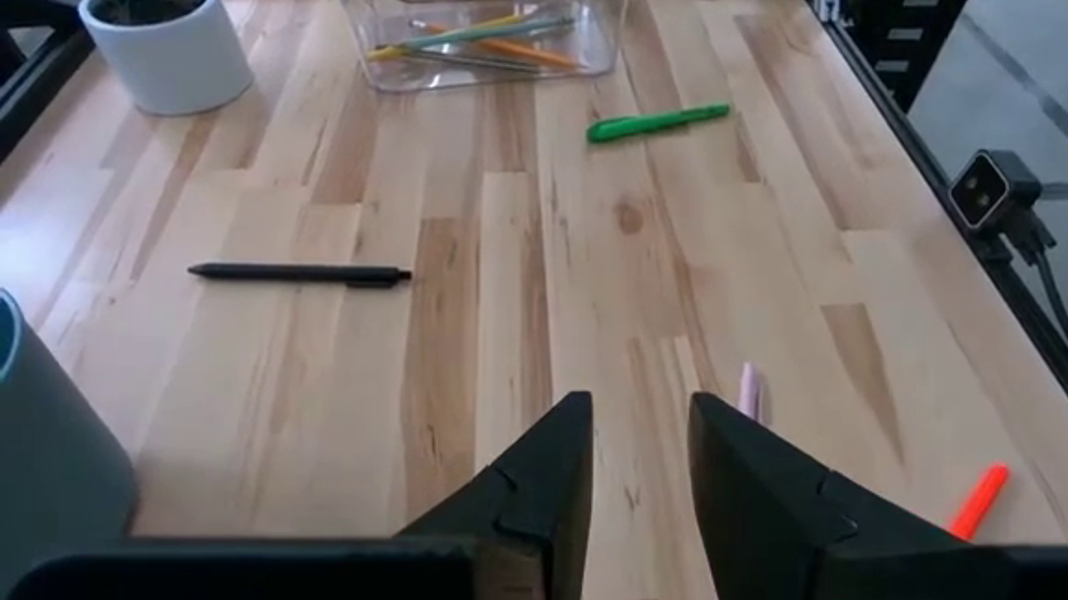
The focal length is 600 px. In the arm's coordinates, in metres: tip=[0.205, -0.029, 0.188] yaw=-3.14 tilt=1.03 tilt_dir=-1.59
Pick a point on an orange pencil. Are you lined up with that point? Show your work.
Orange pencil: at (974, 508)
Where the gripper would land, going straight down: below the picture
Error right in the picture: about 0.194 m
Error up in the picture: about 0.065 m
Picture right, in the arm's axes = (cos(yaw), sin(yaw)) = (cos(-3.14), sin(-3.14)) = (-1.000, -0.002)
Picture up, in the arm's axes = (-sin(yaw), cos(yaw)) = (0.002, -1.000)
Move = error right * picture right + error up * picture up = 0.194 * (-1.000, -0.002) + 0.065 * (0.002, -1.000) = (-0.194, -0.065) m
New position = tip + move = (0.205, -0.029) + (-0.194, -0.065) = (0.011, -0.094) m
Distance to move = sqrt((-0.194)^2 + (-0.065)^2) = 0.205 m
Lined up (within 0.02 m)? 0.205 >= 0.02, so no
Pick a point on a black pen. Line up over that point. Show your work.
Black pen: at (355, 276)
Where the gripper would land, going straight down: below the picture
Error right in the picture: about -0.166 m
Error up in the picture: about 0.217 m
Picture right, in the arm's axes = (cos(yaw), sin(yaw)) = (cos(-3.14), sin(-3.14)) = (-1.000, -0.002)
Picture up, in the arm's axes = (-sin(yaw), cos(yaw)) = (0.002, -1.000)
Move = error right * picture right + error up * picture up = -0.166 * (-1.000, -0.002) + 0.217 * (0.002, -1.000) = (0.166, -0.217) m
New position = tip + move = (0.205, -0.029) + (0.166, -0.217) = (0.371, -0.246) m
Distance to move = sqrt(0.166^2 + (-0.217)^2) = 0.273 m
Lined up already (within 0.02 m)? 0.273 >= 0.02, so no
